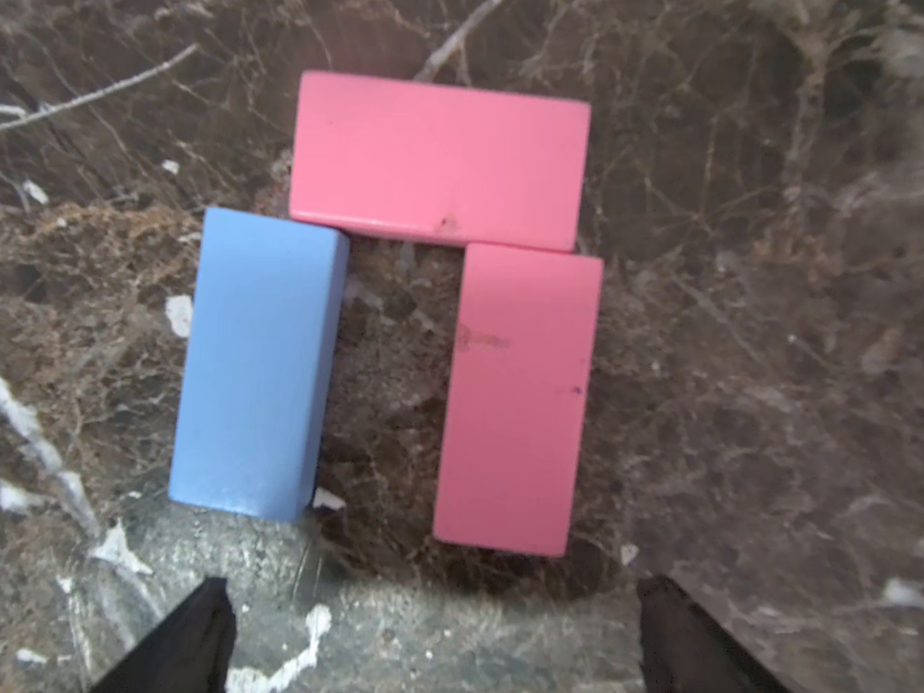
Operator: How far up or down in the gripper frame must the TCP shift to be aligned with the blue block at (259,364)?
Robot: up 37 millimetres
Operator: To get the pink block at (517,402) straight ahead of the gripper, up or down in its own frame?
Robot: up
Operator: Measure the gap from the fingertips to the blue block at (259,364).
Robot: 59 millimetres
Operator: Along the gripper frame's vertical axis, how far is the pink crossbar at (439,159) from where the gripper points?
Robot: up 74 millimetres
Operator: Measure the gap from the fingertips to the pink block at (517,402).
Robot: 42 millimetres
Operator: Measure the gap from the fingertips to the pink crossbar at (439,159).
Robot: 85 millimetres
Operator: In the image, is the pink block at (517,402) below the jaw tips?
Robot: no
